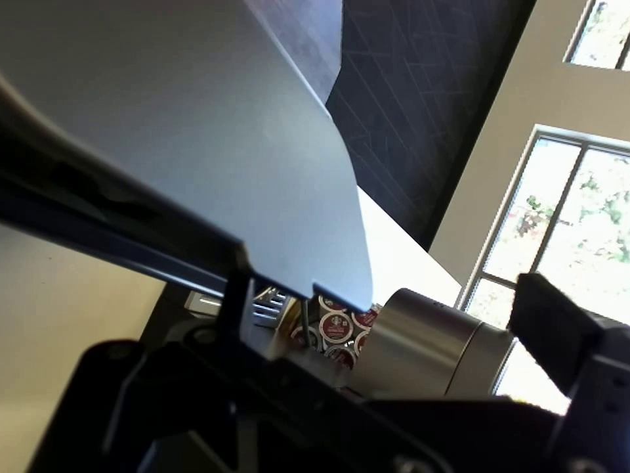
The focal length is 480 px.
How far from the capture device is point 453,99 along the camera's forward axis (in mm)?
3429

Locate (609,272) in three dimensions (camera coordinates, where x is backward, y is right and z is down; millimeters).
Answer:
(-3320, 1960, 244)

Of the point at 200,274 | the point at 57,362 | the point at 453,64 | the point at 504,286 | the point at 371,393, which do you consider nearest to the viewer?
the point at 200,274

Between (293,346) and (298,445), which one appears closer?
(298,445)

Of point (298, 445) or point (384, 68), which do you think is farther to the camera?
point (384, 68)

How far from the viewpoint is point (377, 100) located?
2.551m

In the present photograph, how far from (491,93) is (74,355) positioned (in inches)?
159.39

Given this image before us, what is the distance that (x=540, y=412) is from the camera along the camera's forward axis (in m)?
0.096

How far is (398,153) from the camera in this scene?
2.984m

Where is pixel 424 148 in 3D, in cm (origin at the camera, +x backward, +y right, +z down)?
(-330.8, 74.1, -59.4)

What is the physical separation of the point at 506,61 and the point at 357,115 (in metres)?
2.135

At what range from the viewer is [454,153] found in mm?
3805

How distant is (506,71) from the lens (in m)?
3.919

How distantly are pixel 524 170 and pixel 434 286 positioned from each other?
276.2cm

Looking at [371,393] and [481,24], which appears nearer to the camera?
[371,393]

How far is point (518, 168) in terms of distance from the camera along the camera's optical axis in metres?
3.716

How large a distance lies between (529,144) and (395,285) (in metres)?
3.085

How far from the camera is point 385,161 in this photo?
2891 mm

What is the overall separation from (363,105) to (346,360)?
1968 millimetres

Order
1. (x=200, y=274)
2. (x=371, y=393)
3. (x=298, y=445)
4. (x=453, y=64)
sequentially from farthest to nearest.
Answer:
(x=453, y=64) > (x=371, y=393) > (x=200, y=274) > (x=298, y=445)

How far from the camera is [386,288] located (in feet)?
3.501

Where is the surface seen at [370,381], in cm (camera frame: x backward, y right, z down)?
(-48.3, 5.5, 14.4)

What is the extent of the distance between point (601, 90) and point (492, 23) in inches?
35.37
